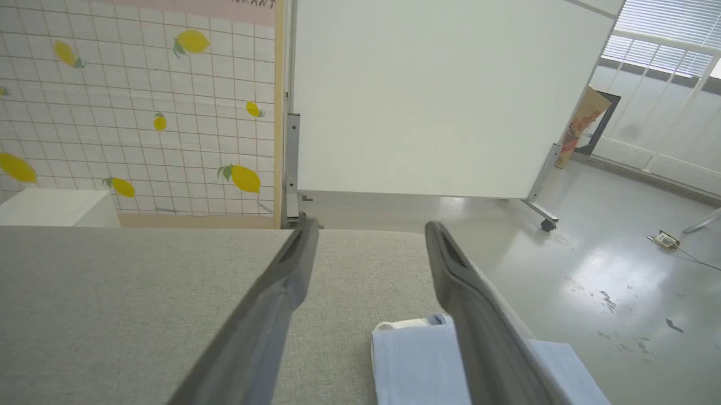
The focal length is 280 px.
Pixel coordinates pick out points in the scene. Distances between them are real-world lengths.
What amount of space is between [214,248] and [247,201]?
56.4cm

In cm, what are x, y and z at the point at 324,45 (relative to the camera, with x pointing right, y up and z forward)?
(-11.4, 49.3, 87.3)

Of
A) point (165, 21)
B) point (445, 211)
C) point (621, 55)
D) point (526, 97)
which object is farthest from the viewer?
point (621, 55)

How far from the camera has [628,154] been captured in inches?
89.12

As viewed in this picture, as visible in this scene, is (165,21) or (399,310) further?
(165,21)

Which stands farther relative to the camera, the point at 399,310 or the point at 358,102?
the point at 358,102

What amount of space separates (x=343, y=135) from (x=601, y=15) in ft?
3.47

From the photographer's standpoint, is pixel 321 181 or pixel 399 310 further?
pixel 321 181

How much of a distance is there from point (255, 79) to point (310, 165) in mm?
402

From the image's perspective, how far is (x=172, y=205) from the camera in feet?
2.75

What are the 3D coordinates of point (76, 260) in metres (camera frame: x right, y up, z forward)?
(-0.307, -0.064, 0.288)

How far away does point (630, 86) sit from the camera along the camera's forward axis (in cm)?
215.4

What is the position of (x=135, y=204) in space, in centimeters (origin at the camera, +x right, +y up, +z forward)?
(-67.0, -1.0, 81.3)

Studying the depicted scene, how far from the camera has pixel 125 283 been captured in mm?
274

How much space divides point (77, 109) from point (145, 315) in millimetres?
742

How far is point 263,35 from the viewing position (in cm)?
67.3

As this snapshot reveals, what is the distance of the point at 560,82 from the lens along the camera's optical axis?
1087 mm

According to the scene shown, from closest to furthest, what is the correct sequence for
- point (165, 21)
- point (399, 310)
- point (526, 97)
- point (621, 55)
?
point (399, 310)
point (165, 21)
point (526, 97)
point (621, 55)

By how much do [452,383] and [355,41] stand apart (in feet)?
3.08

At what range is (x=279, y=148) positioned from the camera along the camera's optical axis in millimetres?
817

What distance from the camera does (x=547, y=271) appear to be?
1012 mm

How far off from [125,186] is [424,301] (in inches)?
35.17

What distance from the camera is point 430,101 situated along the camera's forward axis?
3.372ft
